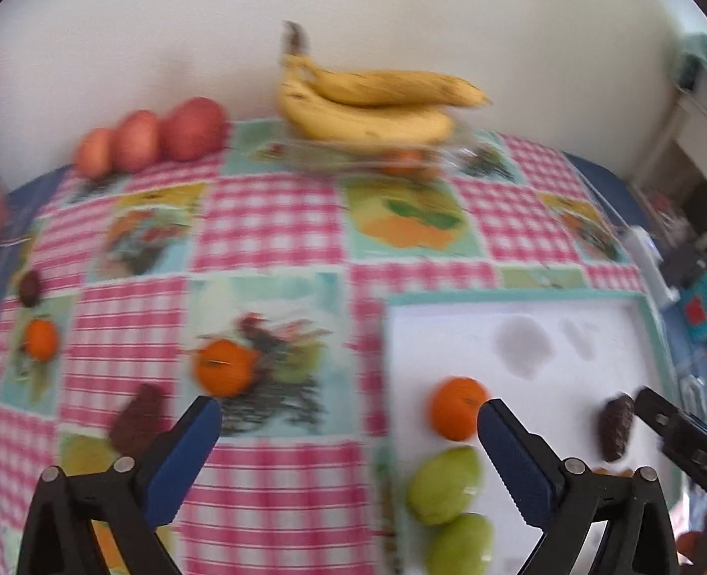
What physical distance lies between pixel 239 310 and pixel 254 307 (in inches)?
0.44

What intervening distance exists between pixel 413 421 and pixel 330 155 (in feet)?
0.704

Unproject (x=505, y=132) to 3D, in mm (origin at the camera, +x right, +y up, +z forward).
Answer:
(232, 240, 388)

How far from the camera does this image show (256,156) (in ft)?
0.999

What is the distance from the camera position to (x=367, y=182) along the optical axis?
0.931 feet

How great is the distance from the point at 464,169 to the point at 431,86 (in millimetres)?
111

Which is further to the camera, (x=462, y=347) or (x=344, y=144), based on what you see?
(x=344, y=144)

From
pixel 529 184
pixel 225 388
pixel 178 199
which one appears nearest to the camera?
pixel 225 388

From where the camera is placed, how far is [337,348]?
0.654 ft

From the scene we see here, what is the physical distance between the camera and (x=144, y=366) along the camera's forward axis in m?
0.177

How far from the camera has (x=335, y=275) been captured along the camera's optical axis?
8.78 inches

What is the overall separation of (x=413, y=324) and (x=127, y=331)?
21.5cm

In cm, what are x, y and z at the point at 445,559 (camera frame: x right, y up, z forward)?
(4.8, -13.7, 10.6)

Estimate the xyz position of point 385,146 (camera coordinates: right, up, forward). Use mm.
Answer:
(27, 118, 238)

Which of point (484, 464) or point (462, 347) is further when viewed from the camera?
point (462, 347)

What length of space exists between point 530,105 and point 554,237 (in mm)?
243

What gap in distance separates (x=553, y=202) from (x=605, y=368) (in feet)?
0.697

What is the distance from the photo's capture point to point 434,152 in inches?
9.64

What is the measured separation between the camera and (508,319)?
0.710 feet

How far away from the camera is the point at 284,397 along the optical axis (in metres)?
0.180

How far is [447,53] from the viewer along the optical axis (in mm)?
294

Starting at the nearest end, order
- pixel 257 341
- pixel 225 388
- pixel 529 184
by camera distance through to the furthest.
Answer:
pixel 225 388, pixel 257 341, pixel 529 184

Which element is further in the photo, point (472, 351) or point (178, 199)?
point (178, 199)
